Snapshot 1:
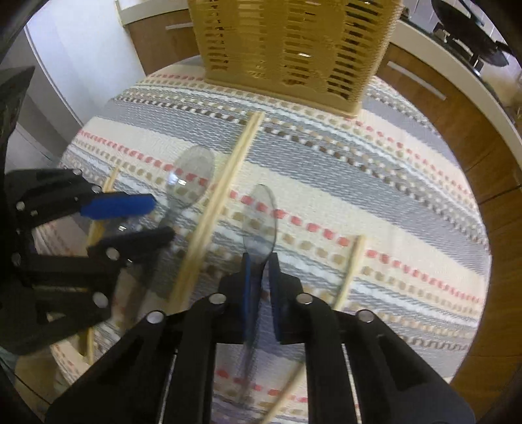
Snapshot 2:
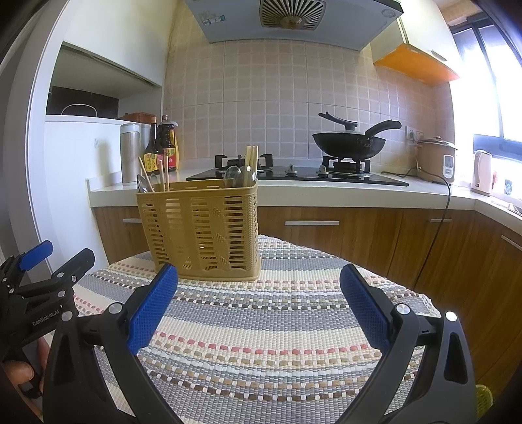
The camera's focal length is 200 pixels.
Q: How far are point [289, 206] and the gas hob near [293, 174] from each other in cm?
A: 14.6 cm
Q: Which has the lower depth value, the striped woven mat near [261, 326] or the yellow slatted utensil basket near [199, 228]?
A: The striped woven mat
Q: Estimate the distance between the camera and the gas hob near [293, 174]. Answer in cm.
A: 58.4 cm
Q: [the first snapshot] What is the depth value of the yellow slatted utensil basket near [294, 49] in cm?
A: 13.1 cm
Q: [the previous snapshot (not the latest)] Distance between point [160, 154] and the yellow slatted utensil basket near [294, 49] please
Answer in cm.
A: 15.0 cm
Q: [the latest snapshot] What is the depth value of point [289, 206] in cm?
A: 47.8 cm
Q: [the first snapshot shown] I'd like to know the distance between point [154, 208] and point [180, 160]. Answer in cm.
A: 4.4 cm
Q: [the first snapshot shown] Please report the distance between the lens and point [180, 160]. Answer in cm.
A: 15.0 cm
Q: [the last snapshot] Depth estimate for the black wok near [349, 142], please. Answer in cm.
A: 62.0 cm
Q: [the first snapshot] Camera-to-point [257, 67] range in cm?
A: 16.3 cm
